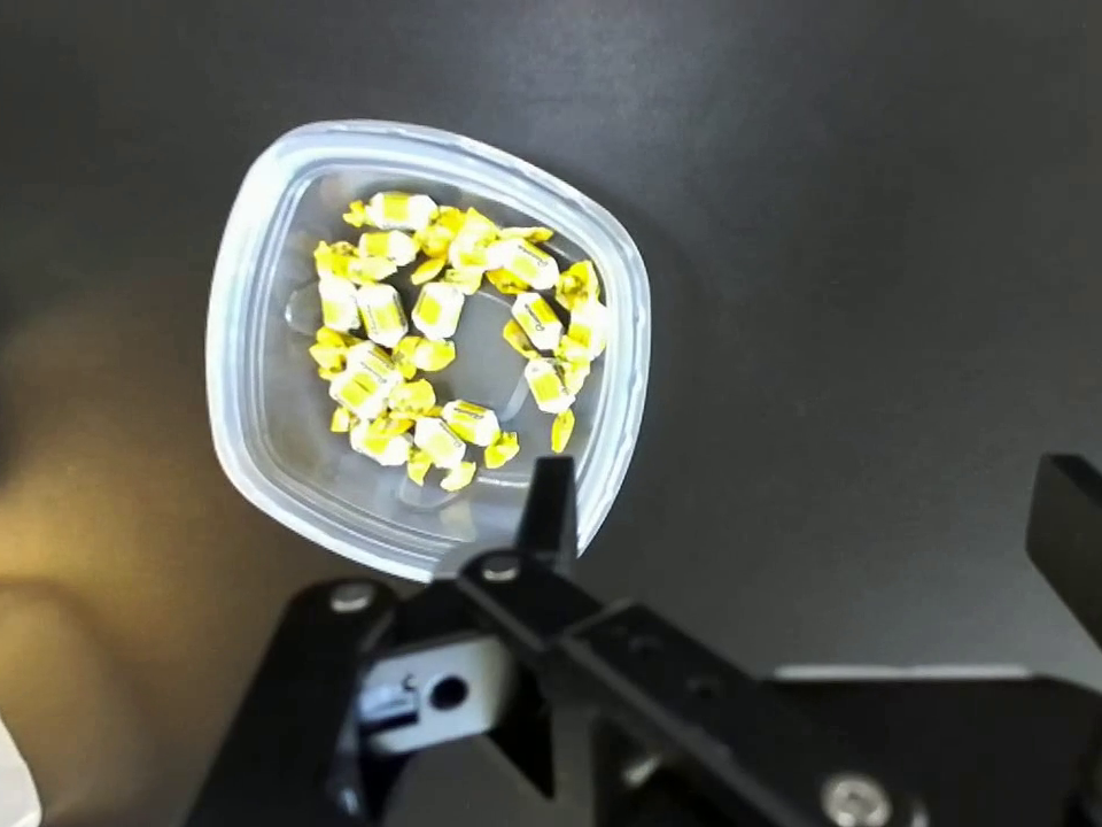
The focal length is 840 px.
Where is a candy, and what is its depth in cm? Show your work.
Position in the image: (536, 317)
Edges: (520, 294), (556, 346)
Apparent span = √((556 − 520)² + (346 − 294)²) = 63 px
Actual span ≈ 2.6 cm
Distance = focal length × actual span / apparent span = 840 × 2.6 / 63 = 34.7 cm
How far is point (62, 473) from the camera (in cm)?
44.1
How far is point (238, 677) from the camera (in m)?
0.45
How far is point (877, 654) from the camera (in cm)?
37.7
